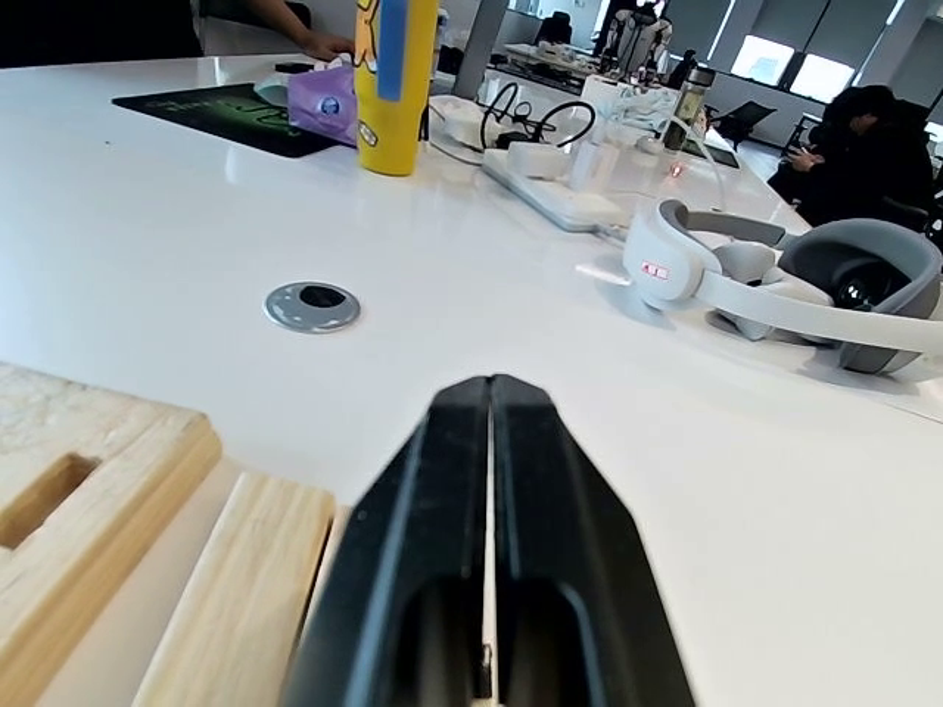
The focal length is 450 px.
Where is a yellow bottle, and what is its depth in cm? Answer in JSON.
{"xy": [394, 28], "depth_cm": 42.0}
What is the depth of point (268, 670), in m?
0.125
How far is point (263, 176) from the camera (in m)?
0.458
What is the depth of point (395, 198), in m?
0.492
